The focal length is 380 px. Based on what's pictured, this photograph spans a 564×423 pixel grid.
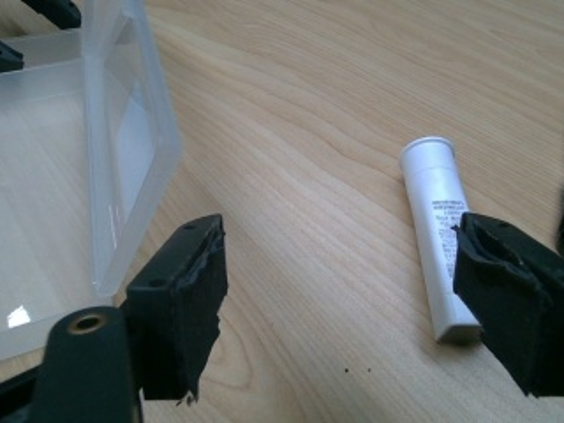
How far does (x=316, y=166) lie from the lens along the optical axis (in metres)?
0.20

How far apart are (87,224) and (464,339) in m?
0.17

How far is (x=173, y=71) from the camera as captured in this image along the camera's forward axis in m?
0.26

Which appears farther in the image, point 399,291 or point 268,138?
point 268,138

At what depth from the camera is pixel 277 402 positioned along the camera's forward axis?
13.1 cm

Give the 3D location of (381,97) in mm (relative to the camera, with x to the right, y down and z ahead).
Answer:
(63, -71, 235)

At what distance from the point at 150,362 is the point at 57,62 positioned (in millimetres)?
270

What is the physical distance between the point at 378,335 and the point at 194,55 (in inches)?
8.85

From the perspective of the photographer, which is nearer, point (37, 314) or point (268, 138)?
point (37, 314)

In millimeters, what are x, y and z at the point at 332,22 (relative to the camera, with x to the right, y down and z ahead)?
(40, -149, 298)

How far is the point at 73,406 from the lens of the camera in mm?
51

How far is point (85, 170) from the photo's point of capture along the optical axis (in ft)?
0.67

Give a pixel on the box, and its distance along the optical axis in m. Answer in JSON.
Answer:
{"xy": [22, 177], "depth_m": 0.203}

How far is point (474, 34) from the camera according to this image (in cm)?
28.2

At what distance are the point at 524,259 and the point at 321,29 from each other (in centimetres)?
26.8

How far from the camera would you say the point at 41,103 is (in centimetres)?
24.2

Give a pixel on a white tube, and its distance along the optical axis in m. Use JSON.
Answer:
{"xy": [439, 230], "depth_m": 0.146}

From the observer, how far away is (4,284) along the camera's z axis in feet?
0.54

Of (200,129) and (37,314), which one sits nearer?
(37,314)
